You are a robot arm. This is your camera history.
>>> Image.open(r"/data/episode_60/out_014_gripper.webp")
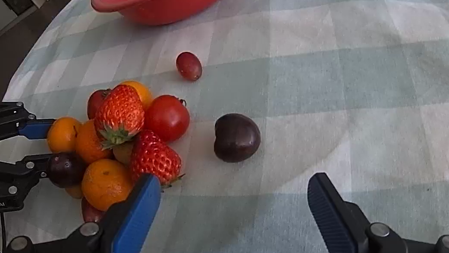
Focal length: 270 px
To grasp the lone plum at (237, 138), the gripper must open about 1 inch.
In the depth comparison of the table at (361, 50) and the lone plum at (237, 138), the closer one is the lone plum.
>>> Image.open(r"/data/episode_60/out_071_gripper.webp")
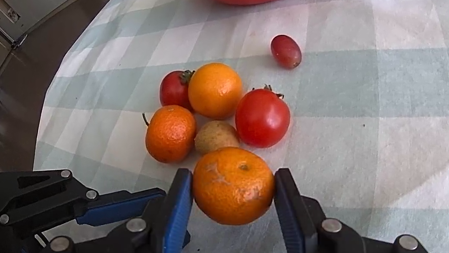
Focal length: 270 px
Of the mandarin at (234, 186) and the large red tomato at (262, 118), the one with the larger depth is the large red tomato.
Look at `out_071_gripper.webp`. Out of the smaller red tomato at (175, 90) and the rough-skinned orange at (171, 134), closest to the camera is the rough-skinned orange.
